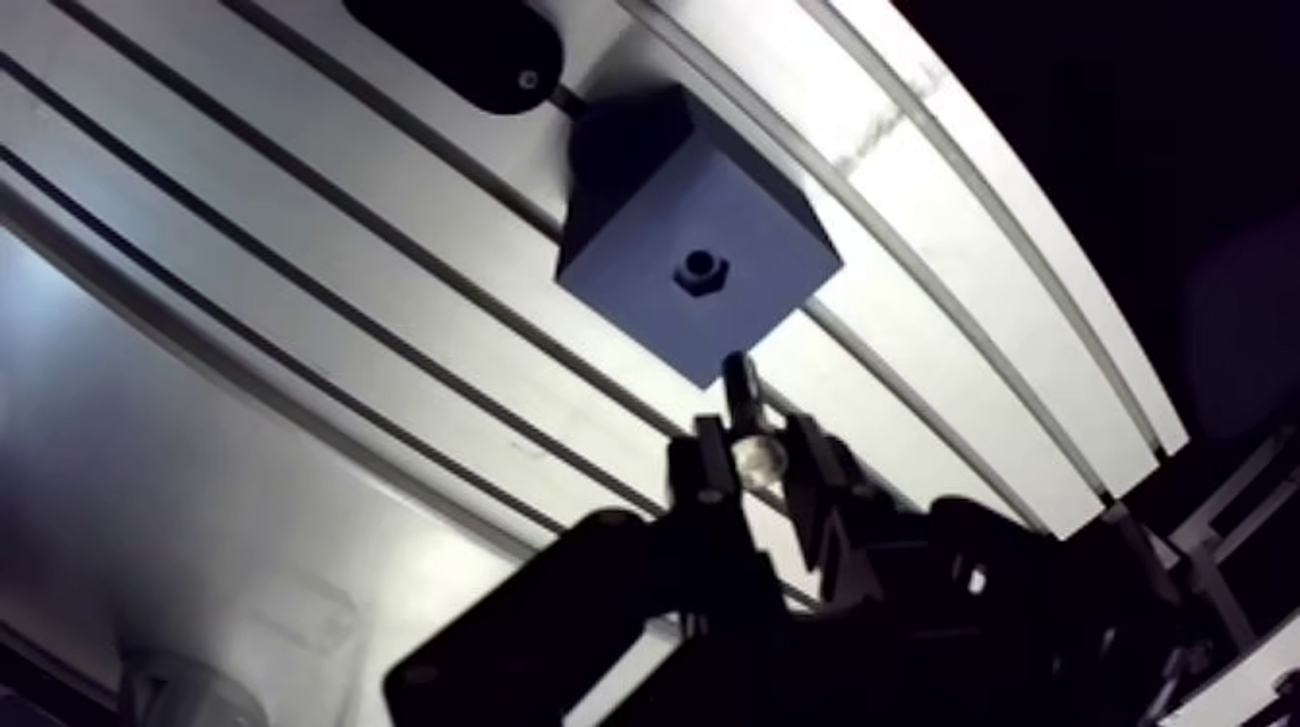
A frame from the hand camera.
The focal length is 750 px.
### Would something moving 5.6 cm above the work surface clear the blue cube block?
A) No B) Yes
A) No

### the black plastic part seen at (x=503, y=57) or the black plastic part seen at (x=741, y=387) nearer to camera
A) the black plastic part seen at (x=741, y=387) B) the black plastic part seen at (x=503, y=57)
A) the black plastic part seen at (x=741, y=387)

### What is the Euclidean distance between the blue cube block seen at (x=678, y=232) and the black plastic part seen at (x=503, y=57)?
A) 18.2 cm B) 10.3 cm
B) 10.3 cm

